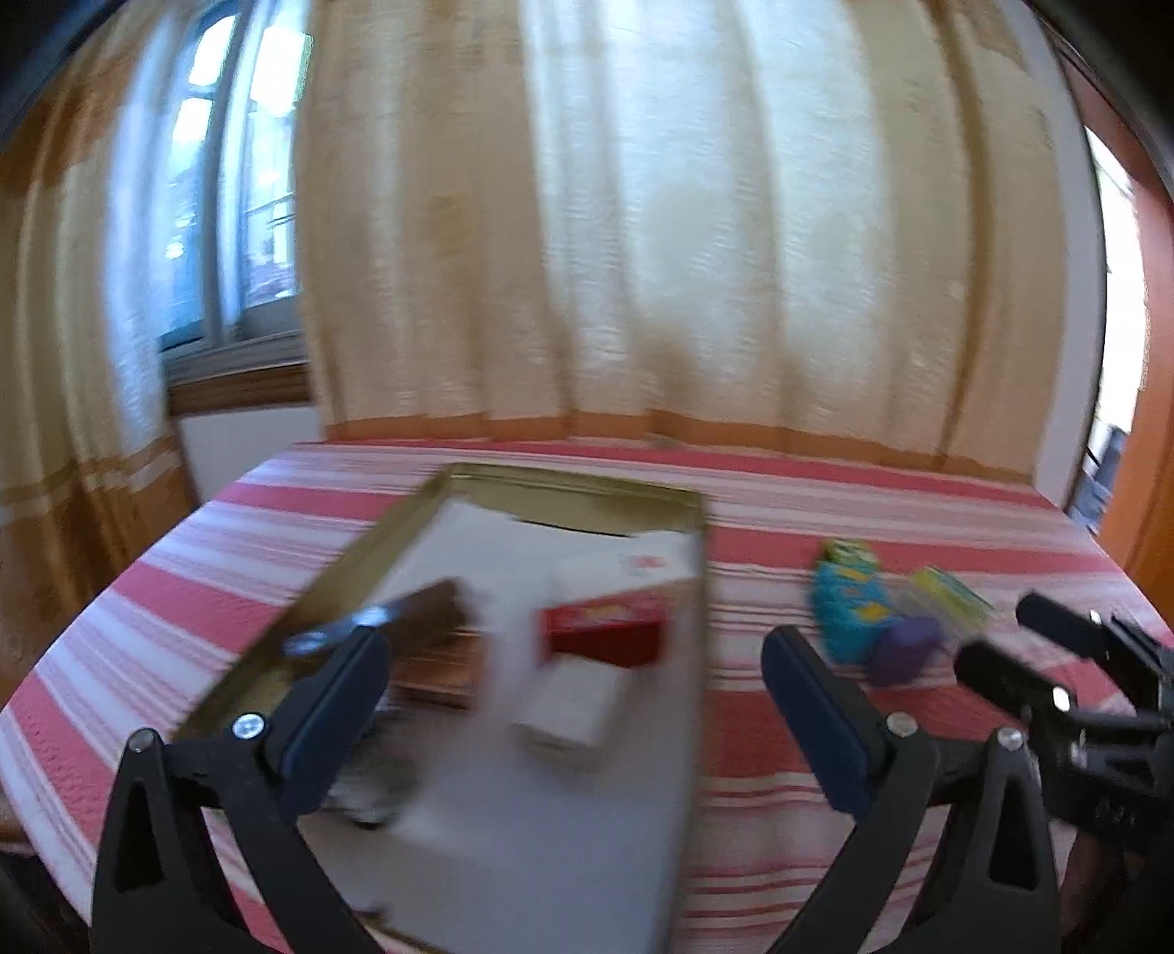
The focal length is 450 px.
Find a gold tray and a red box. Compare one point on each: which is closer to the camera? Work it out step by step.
Gold tray: pixel (556, 498), depth ≈ 33.5 cm
Red box: pixel (621, 630), depth ≈ 20.7 cm
Compare the depths: 20.7 < 33.5
Closer to the camera: red box
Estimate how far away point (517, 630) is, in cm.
24.5
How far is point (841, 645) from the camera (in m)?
0.21
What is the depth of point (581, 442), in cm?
52.0
